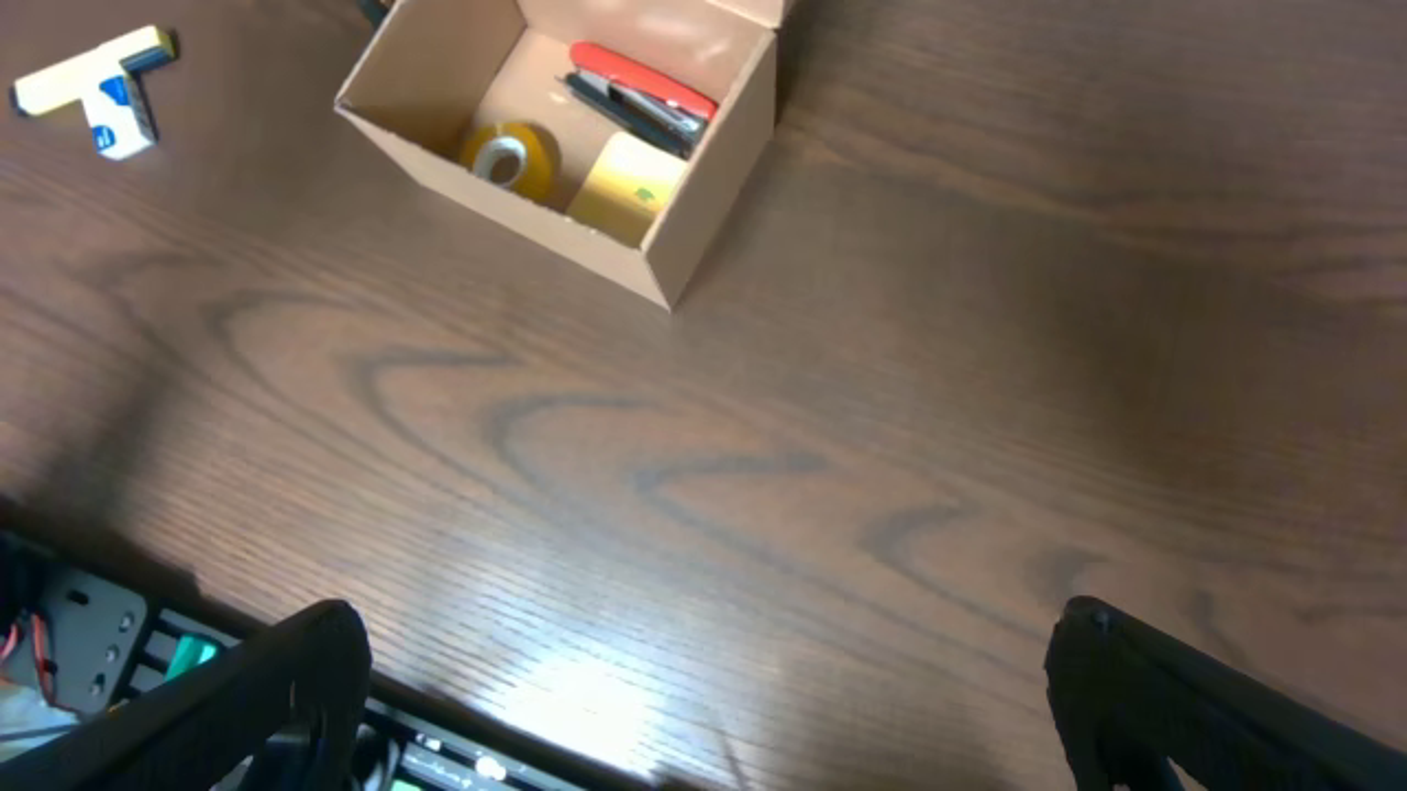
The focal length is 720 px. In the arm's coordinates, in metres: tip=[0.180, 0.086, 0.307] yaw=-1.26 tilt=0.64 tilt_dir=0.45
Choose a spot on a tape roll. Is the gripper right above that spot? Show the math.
Tape roll: pixel (506, 157)
Where the gripper would land: (754, 565)
Error right in the image ≈ -0.156 m
Error up in the image ≈ 0.255 m
Image right, in the arm's axes = (cos(yaw), sin(yaw)) = (cos(-1.26), sin(-1.26)) = (0.306, -0.952)
Image up, in the arm's axes = (-sin(yaw), cos(yaw)) = (0.952, 0.306)
Move = error right · image right + error up · image up = -0.156 · (0.306, -0.952) + 0.255 · (0.952, 0.306) = (0.195, 0.227) m
Target = tip + move = (0.180, 0.086) + (0.195, 0.227) = (0.375, 0.313) m
Length of the move = √(0.195² + 0.227²) = 0.299 m
Lined up (within 0.02 m)? 0.299 ≥ 0.02, so no
